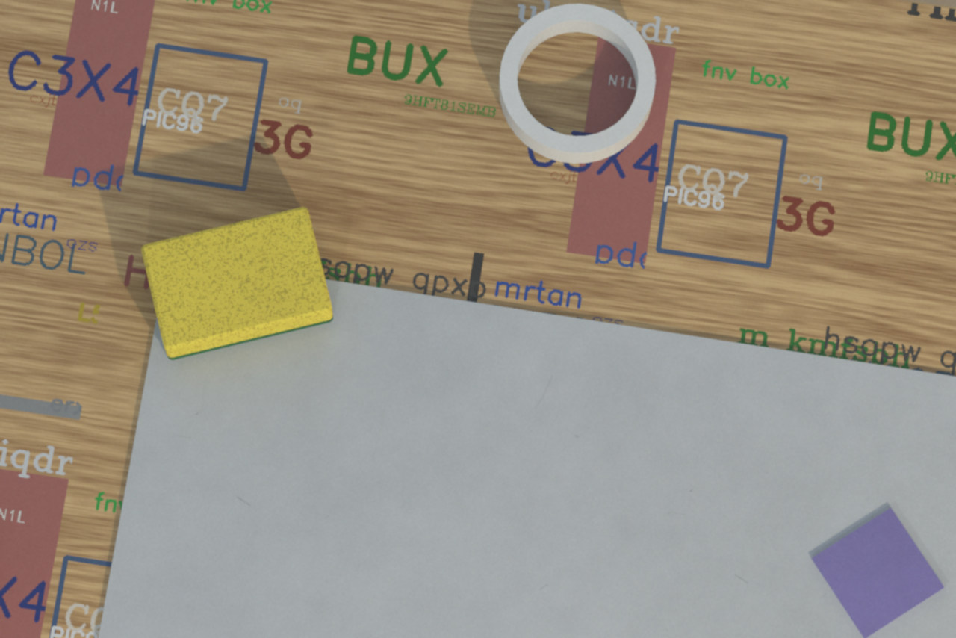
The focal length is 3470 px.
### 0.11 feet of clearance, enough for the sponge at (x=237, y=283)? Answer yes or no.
no

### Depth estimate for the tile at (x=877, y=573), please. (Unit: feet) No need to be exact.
7

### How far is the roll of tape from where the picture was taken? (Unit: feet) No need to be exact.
7

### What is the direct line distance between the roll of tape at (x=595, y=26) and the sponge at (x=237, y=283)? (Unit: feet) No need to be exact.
1

